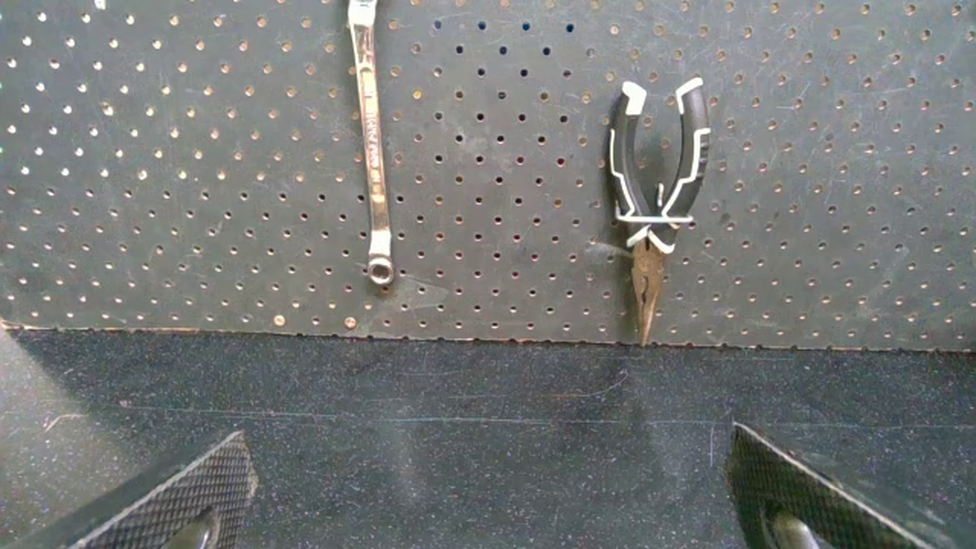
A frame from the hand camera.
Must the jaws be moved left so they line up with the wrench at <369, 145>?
yes

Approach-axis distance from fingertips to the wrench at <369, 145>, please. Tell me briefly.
0.238 m along the approach axis.

